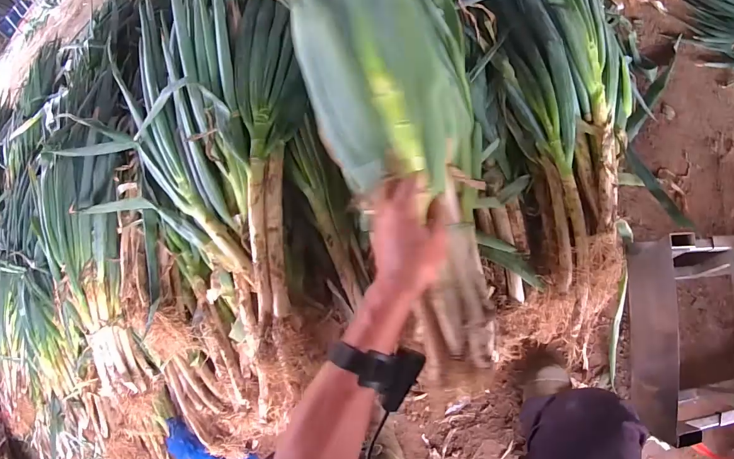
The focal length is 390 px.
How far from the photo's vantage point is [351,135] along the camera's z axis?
504 millimetres

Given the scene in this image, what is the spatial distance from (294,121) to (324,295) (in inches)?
12.86

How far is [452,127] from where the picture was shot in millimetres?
549

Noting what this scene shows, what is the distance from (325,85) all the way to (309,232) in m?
0.280

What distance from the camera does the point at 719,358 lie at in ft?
1.899

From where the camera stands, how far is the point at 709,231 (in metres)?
0.652

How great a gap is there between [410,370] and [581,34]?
711 mm

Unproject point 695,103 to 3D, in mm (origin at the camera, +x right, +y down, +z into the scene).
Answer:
(846, -344, 708)

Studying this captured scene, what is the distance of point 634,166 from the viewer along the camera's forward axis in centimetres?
70.2

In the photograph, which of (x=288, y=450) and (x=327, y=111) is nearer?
(x=288, y=450)

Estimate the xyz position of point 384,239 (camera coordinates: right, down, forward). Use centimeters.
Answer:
(1.8, 1.0, 39.9)

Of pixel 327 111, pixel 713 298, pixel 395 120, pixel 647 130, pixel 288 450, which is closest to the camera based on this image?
pixel 288 450

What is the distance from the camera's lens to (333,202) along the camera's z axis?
684 millimetres

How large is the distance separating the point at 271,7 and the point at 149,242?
1.737 feet

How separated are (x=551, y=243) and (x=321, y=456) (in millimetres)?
560

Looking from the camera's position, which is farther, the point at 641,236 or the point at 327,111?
the point at 641,236

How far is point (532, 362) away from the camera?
0.704 metres

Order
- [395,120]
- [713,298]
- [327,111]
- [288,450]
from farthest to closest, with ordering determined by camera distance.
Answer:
[713,298] > [327,111] > [395,120] > [288,450]

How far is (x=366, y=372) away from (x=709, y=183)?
3.037 feet

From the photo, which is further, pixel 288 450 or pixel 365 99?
pixel 365 99

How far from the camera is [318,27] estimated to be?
0.502 metres

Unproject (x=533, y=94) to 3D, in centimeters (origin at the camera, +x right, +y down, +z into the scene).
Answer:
(31.7, -26.6, 67.3)

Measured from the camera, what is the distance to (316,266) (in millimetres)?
719
